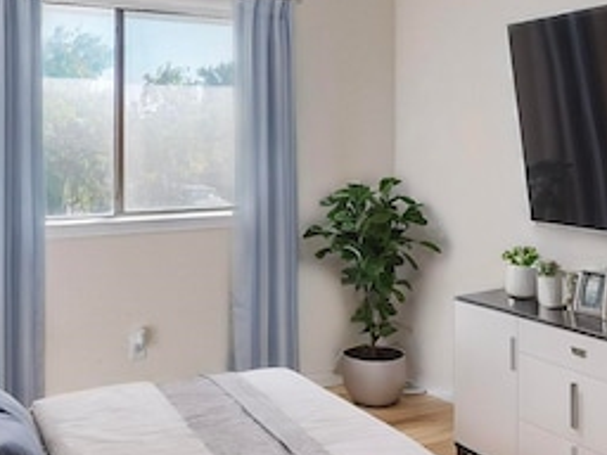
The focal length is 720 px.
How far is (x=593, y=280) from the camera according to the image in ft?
10.8

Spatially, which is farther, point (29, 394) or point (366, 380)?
point (366, 380)

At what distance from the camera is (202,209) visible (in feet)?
13.8

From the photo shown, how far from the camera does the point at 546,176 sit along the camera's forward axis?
11.5 ft

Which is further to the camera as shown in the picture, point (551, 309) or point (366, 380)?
point (366, 380)

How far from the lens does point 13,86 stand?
340 cm

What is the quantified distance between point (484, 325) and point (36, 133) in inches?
92.7

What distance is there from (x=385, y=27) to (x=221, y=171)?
4.69 ft

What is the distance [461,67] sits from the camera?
409 centimetres

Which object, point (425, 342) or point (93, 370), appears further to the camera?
point (425, 342)

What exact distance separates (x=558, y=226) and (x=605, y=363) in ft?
2.75

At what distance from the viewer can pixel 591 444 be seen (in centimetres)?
303

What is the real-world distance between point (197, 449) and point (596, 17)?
7.81ft

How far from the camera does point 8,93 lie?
3397 mm

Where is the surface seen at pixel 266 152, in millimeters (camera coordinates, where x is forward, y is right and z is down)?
(4144, -223, -447)

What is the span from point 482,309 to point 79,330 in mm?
2032

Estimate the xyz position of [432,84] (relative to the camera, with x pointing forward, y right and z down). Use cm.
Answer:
(432, 77, -88)

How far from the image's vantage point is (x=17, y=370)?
356 centimetres

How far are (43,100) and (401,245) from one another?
2213mm

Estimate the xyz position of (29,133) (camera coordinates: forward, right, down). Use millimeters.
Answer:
(3478, -1376, -474)

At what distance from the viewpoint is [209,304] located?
4166mm
